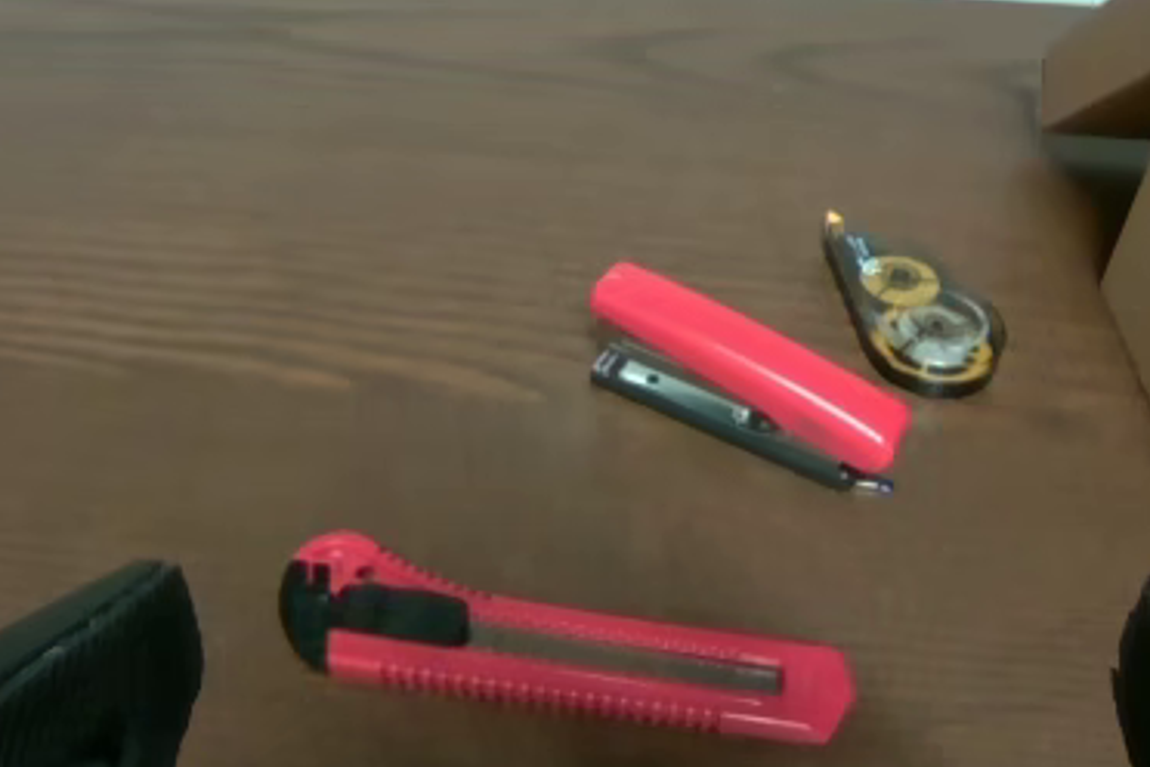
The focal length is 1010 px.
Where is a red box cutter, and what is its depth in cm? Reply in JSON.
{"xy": [387, 626], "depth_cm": 24.6}
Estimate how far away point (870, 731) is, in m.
0.245
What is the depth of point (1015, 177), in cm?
44.6
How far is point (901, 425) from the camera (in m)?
0.288
